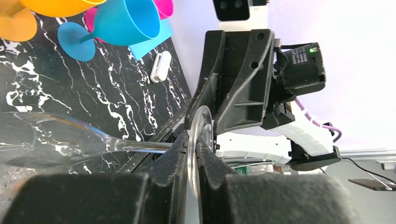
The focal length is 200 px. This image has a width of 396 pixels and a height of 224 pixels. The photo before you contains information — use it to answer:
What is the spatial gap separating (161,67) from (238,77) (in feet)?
1.387

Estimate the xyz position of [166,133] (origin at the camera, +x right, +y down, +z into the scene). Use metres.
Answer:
(-0.085, 0.059, 0.606)

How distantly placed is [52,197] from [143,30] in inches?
14.49

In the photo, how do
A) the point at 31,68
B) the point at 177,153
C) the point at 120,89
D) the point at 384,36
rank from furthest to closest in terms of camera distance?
the point at 384,36 → the point at 120,89 → the point at 31,68 → the point at 177,153

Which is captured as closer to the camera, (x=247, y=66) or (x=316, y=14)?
(x=247, y=66)

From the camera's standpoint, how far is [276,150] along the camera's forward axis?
1.694 feet

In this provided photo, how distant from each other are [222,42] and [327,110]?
0.632 meters

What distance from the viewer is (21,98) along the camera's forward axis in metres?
0.290

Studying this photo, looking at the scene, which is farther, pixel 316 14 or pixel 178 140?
pixel 316 14

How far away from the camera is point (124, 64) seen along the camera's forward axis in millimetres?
489

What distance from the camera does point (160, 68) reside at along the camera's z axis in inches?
22.70

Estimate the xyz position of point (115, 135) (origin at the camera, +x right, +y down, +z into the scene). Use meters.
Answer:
(-0.170, 0.048, 0.436)

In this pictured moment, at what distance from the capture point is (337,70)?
618 mm

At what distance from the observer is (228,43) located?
23.3cm

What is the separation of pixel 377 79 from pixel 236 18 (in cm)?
61.4

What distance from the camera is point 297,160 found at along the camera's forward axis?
0.505m

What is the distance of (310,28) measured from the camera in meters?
0.597
